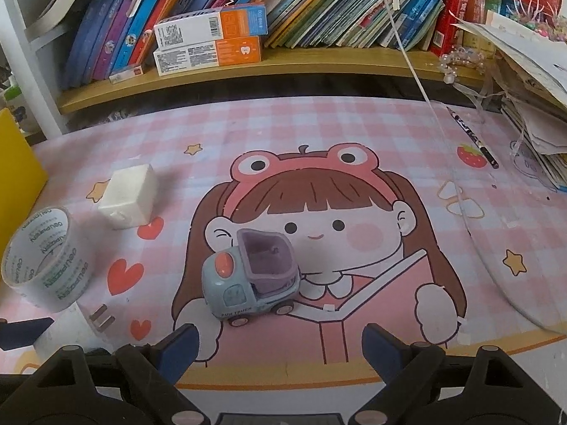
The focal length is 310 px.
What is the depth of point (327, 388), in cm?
17.0
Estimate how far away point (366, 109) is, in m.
0.34
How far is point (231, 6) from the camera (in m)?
0.31
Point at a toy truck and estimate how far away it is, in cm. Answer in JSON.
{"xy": [249, 278], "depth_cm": 17.0}
